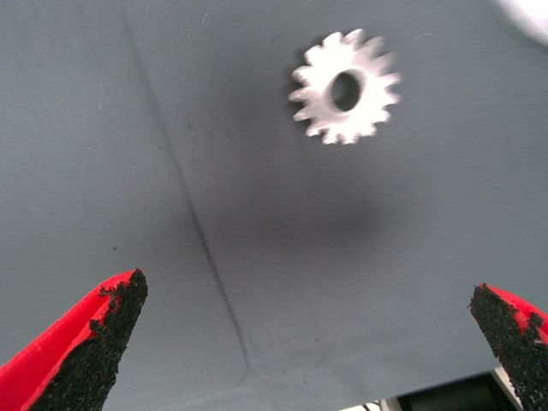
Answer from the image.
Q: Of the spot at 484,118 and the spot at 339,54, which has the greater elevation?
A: the spot at 339,54
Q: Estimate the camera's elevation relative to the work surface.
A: 15.5 centimeters
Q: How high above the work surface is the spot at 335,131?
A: 2.5 centimeters
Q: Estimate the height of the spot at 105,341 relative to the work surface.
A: 9.6 centimeters
